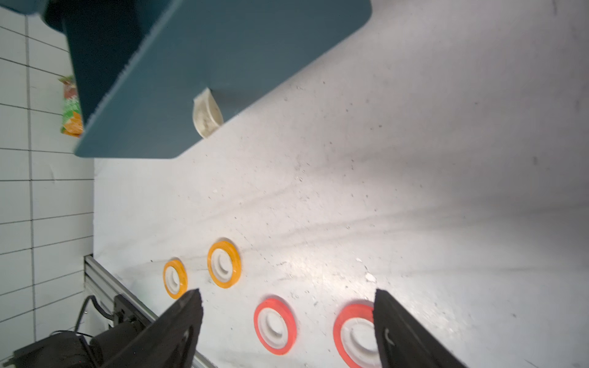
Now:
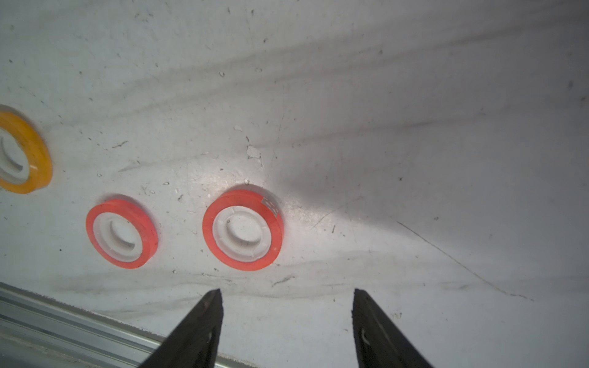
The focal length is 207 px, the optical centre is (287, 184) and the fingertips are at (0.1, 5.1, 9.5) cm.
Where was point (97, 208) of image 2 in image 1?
[262, 303]
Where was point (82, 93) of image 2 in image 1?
[266, 233]
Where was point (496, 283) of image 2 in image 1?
out of view
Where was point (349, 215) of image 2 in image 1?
[465, 343]
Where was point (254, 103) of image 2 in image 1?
[370, 245]
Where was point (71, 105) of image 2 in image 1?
[258, 240]
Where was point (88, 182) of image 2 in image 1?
[258, 284]
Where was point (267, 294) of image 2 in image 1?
out of view
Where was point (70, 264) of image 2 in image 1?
[234, 341]
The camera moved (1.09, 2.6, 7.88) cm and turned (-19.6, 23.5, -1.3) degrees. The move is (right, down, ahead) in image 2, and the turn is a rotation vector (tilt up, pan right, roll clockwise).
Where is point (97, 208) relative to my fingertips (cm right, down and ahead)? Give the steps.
Same point in image 1: (262, 303)
Lens distortion: small
With the camera's turn undone = (262, 303) rotated by (19.6, -23.5, 1.3) degrees = (173, 229)
Disparity in x = 173 − 97 = 76 px
Pixels from centre = 173 − 287 = -114 px
Depth = (focal length × move right − pixels from centre × move ahead) / disparity = (207 × 1.09 − (-114) × 7.88) / 76 = (225.63 − (-898.32)) / 76 = 1123.95 / 76 = 14.8 cm
Right of the camera = (x − centre x) × depth / focal length = (97 − 287) × 14.8 / 207 = -13.6 cm
Down from the camera = (y − centre y) × depth / focal length = (208 − 184) × 14.8 / 207 = 1.7 cm
Offset = (right, down, depth) − fingertips = (-13.6, 1.7, 14.8) − (0.1, 5.1, 9.5) = (-13.7, -3.4, 5.3) cm
Between the fingers? no
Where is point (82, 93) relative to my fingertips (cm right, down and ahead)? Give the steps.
Same point in image 1: (266, 233)
Lens distortion: small
With the camera's turn undone = (266, 233) rotated by (19.6, -23.5, 1.3) degrees = (171, 160)
Disparity in x = 171 − 82 = 89 px
Pixels from centre = 171 − 287 = -116 px
Depth = (focal length × move right − pixels from centre × move ahead) / disparity = (207 × 1.09 − (-116) × 7.88) / 89 = (225.63 − (-914.08)) / 89 = 1139.71 / 89 = 12.8 cm
Right of the camera ≈ -12.7 cm
Down from the camera ≈ -5.3 cm
Offset = (right, down, depth) − fingertips = (-12.7, -5.3, 12.8) − (0.1, 5.1, 9.5) = (-12.8, -10.4, 3.3) cm
Between the fingers? no
